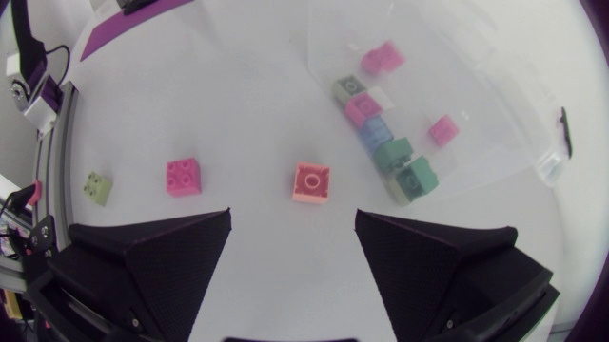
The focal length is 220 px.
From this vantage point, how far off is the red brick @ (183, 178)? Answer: about 18.2 cm
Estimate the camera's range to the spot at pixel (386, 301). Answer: about 6.8 cm
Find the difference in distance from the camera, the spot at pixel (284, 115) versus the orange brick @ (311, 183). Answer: about 5.2 cm
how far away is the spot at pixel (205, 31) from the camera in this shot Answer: about 32.0 cm
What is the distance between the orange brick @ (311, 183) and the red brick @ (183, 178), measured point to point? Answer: about 12.0 cm
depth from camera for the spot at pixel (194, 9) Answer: about 36.6 cm
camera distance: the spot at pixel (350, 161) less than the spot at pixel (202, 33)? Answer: yes
